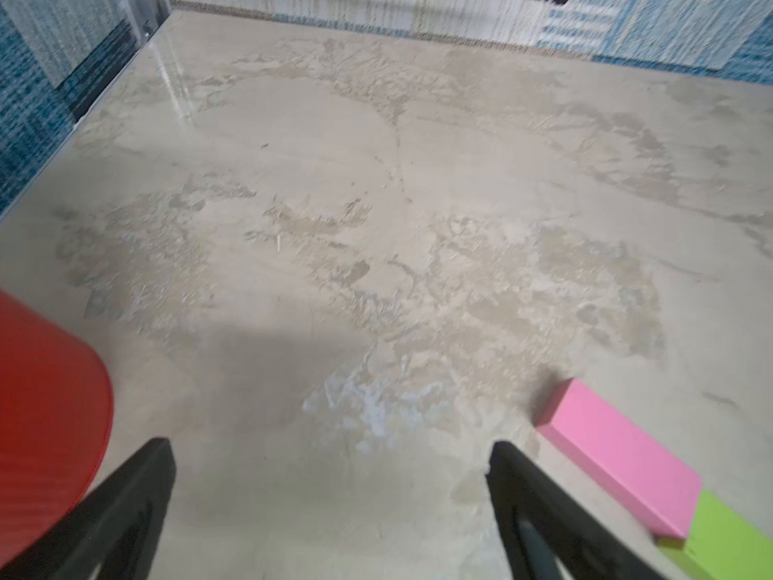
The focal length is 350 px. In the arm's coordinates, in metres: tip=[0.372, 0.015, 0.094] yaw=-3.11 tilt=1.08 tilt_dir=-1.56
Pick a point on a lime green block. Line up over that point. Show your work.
Lime green block: at (726, 551)
Going straight down, the gripper lands at: (330, 482)
Offset right in the image ≈ 0.155 m
Offset up in the image ≈ -0.023 m
Image right, in the arm's axes = (cos(yaw), sin(yaw)) = (cos(-3.11), sin(-3.11)) = (-1.000, -0.032)
Image up, in the arm's axes = (-sin(yaw), cos(yaw)) = (0.032, -1.000)
Move = offset right * image right + offset up * image up = 0.155 * (-1.000, -0.032) + (-0.023) * (0.032, -1.000) = (-0.156, 0.018) m
Goal = tip + move = (0.372, 0.015) + (-0.156, 0.018) = (0.216, 0.033) m
Distance to move = sqrt((-0.156)^2 + 0.018^2) = 0.157 m
Already lined up (within 0.02 m)? 0.157 >= 0.02, so no
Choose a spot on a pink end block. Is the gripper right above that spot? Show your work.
Pink end block: at (644, 476)
Going straight down, the gripper lands at: (330, 482)
Offset right in the image ≈ 0.132 m
Offset up in the image ≈ 0.001 m
Image right, in the arm's axes = (cos(yaw), sin(yaw)) = (cos(-3.11), sin(-3.11)) = (-1.000, -0.032)
Image up, in the arm's axes = (-sin(yaw), cos(yaw)) = (0.032, -1.000)
Move = offset right * image right + offset up * image up = 0.132 * (-1.000, -0.032) + 0.001 * (0.032, -1.000) = (-0.132, -0.005) m
Goal = tip + move = (0.372, 0.015) + (-0.132, -0.005) = (0.240, 0.010) m
Distance to move = sqrt((-0.132)^2 + (-0.005)^2) = 0.132 m
Lined up (within 0.02 m)? 0.132 >= 0.02, so no
